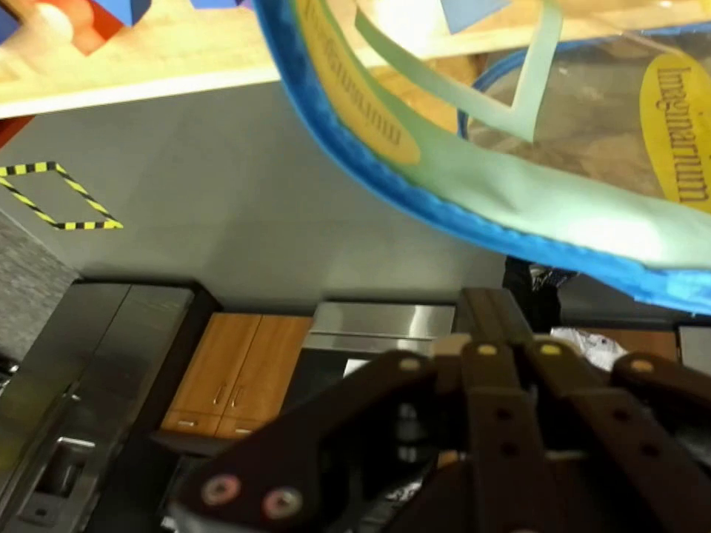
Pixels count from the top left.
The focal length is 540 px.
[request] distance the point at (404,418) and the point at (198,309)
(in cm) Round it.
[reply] 278 centimeters
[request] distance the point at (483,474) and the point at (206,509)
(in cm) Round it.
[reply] 4 centimeters
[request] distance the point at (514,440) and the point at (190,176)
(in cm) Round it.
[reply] 210 centimeters
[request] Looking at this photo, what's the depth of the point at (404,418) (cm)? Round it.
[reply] 12 centimeters
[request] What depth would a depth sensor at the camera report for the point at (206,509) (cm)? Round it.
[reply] 8 centimeters
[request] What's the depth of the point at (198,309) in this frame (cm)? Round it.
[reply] 277 centimeters
